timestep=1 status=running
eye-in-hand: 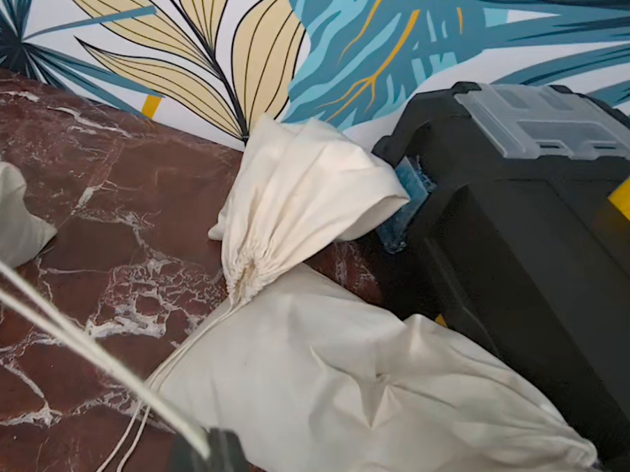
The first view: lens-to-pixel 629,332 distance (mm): 301
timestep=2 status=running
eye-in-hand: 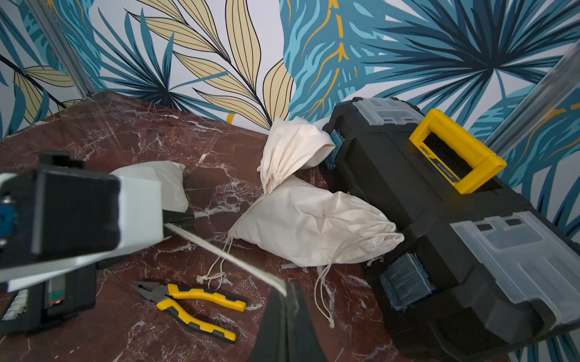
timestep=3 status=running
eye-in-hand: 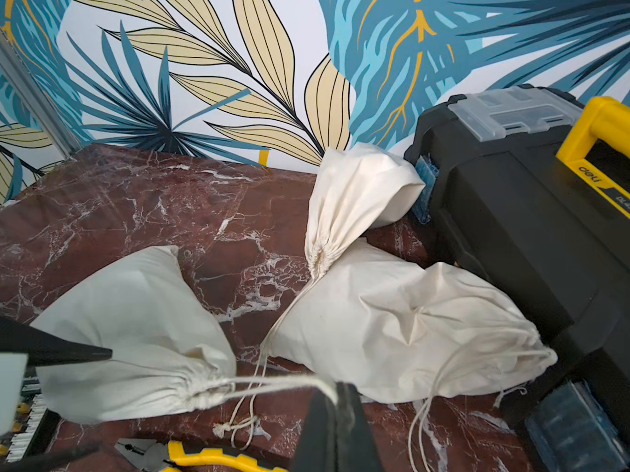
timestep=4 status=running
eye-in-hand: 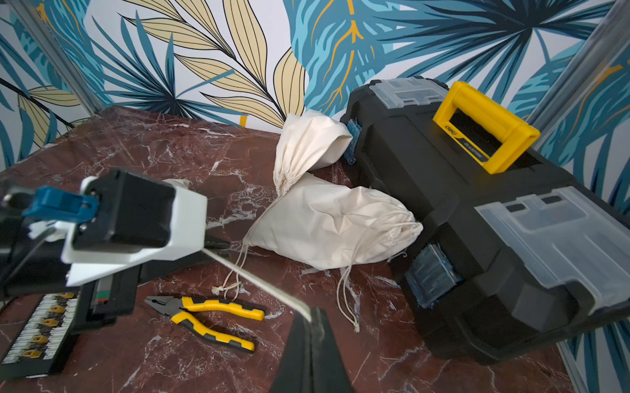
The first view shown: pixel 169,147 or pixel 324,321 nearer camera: pixel 324,321
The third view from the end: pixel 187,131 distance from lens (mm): 595
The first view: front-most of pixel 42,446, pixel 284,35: pixel 42,446
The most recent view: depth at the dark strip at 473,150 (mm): 294
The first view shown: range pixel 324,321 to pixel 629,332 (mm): 164
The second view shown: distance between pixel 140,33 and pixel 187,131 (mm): 257
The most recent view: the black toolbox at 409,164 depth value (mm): 290
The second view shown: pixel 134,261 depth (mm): 347
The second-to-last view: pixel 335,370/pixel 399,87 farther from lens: pixel 399,87
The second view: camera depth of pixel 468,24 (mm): 382
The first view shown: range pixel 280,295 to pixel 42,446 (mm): 206
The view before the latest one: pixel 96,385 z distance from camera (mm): 269
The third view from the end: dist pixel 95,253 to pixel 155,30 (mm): 645
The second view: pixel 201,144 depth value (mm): 562
